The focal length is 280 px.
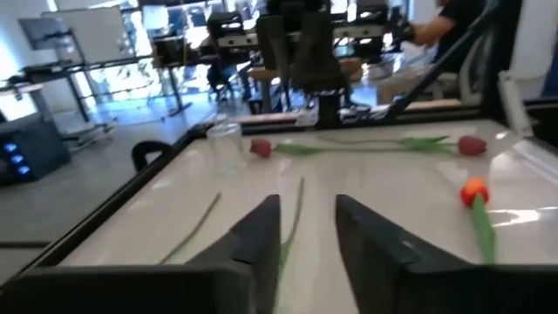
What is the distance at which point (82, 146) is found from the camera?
11.380 feet

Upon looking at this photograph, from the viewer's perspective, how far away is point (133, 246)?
0.38m

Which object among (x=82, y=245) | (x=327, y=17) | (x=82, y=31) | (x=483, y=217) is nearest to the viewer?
(x=327, y=17)

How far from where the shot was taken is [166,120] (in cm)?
407.8

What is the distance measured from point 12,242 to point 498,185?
2598mm

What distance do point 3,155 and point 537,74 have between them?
17.005ft

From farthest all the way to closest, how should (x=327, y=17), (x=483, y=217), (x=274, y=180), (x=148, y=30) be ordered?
(x=148, y=30) > (x=274, y=180) > (x=483, y=217) > (x=327, y=17)

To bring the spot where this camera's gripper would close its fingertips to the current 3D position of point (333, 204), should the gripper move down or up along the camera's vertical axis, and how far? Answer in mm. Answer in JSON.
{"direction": "down", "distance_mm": 47}

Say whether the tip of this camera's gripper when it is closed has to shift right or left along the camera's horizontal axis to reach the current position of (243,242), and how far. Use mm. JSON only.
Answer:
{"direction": "left", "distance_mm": 19}

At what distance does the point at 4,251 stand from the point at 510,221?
253.0 cm

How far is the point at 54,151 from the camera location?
2.94 meters

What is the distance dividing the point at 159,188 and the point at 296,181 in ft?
0.84

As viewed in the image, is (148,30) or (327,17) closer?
(327,17)

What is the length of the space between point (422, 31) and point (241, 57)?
176.5cm

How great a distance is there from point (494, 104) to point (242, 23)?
23.92 inches

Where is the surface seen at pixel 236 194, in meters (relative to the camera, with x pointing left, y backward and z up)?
(0.076, -0.479, -0.058)

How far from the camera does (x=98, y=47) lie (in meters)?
3.53

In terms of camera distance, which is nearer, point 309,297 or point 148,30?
point 309,297

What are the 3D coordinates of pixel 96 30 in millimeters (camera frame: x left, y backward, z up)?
(2291, -3448, 1599)

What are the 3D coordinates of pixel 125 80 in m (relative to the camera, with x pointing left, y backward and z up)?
(2.375, -4.271, 1.203)

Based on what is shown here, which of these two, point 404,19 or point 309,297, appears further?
point 404,19

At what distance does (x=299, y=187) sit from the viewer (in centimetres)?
47.2

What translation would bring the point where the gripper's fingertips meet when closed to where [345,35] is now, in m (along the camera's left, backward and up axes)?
(-0.054, -0.173, 0.144)

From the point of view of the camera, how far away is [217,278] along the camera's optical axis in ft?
0.12

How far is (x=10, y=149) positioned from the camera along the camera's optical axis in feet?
8.53

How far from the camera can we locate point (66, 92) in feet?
12.09

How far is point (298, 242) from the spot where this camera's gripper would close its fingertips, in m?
0.26
